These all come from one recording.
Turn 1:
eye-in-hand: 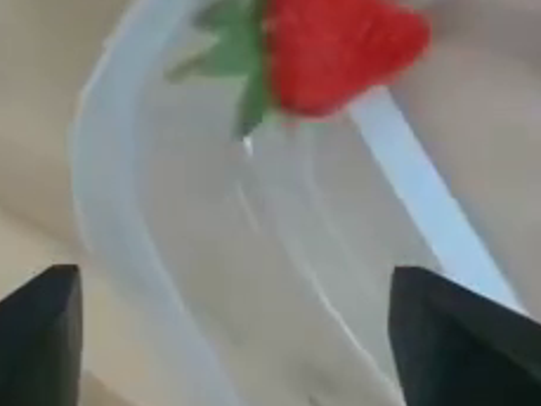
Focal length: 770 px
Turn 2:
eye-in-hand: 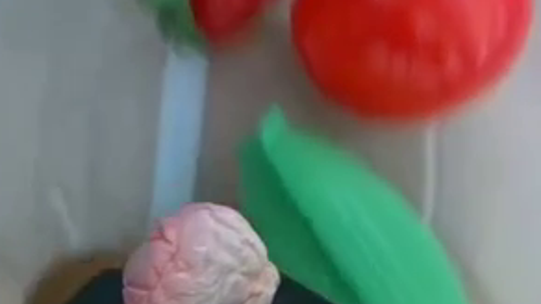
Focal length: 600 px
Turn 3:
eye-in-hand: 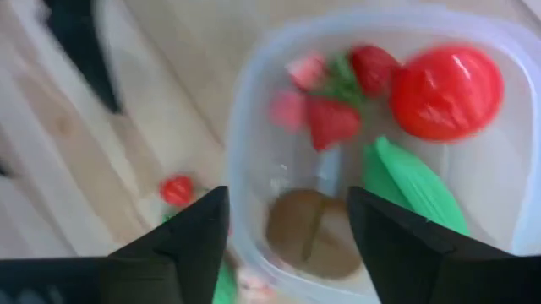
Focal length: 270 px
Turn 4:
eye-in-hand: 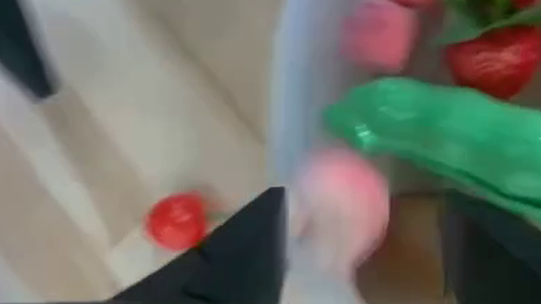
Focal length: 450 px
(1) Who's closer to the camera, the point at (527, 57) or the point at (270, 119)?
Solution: the point at (527, 57)
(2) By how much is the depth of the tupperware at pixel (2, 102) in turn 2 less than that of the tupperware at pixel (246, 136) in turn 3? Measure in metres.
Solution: 0.028 m
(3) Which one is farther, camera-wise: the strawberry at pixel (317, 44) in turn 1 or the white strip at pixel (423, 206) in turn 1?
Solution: the white strip
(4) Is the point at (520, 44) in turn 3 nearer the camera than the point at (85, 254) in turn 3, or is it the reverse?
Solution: the point at (520, 44) in turn 3
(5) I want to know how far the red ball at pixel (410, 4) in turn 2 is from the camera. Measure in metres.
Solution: 0.136 m
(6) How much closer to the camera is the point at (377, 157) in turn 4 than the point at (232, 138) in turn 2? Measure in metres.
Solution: 0.040 m
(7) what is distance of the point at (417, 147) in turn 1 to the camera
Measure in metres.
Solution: 0.187 m
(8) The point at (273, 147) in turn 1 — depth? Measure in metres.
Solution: 0.208 m
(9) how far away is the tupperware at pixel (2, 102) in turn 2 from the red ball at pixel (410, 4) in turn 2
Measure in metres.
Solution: 0.121 m
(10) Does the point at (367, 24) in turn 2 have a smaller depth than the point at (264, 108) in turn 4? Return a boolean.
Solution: true
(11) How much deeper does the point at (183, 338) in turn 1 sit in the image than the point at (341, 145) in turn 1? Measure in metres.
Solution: 0.059 m
